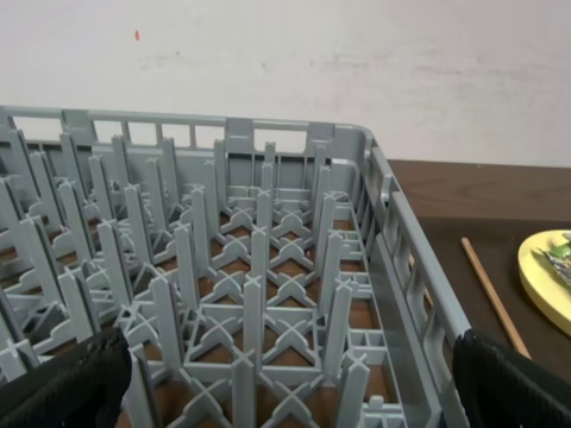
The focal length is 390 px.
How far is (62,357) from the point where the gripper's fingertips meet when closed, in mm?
48

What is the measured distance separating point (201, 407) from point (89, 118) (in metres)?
0.35

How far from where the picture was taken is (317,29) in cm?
52.4

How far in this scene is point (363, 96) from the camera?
56.9 centimetres

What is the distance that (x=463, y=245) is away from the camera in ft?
1.35

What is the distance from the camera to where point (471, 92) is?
56.5 centimetres

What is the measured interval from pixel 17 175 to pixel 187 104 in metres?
0.24

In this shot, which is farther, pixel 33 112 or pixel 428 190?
pixel 428 190

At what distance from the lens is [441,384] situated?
0.653 feet

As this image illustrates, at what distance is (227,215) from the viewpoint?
43.6 cm

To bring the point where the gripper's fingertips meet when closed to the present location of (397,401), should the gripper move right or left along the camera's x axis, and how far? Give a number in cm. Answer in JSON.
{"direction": "right", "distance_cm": 7.2}

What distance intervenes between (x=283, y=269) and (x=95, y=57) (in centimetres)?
42.1

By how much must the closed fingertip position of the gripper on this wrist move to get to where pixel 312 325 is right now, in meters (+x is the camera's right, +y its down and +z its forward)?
(0.021, 0.051, 0.199)

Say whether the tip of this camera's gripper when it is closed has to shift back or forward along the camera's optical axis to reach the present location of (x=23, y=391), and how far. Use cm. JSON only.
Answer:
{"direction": "back", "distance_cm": 3.1}

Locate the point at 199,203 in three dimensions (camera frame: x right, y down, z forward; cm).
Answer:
(-7.0, -0.8, 31.4)

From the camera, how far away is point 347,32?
527 mm

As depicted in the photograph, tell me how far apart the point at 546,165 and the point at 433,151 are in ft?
0.63

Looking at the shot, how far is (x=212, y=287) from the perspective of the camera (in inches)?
13.41

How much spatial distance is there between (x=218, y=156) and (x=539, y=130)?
0.50 meters

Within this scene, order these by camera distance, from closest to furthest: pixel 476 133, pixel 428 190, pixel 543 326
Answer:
pixel 543 326 < pixel 428 190 < pixel 476 133

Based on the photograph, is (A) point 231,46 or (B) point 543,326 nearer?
(B) point 543,326

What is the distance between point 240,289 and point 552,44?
549 mm

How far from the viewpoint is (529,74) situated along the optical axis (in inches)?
21.76

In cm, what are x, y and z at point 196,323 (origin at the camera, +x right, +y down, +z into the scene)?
(-6.6, 8.2, 28.8)

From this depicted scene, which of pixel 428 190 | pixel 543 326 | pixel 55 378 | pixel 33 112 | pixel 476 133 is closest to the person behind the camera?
pixel 55 378

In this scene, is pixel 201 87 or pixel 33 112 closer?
pixel 33 112

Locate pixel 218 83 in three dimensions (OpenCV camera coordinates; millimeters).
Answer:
(-97, -188, 559)
